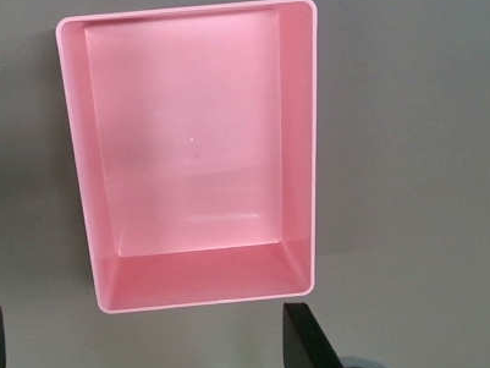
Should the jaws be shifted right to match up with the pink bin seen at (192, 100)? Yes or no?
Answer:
yes
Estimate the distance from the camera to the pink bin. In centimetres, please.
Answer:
55.5 centimeters
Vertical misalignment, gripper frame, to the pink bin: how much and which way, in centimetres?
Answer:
up by 6.0 centimeters
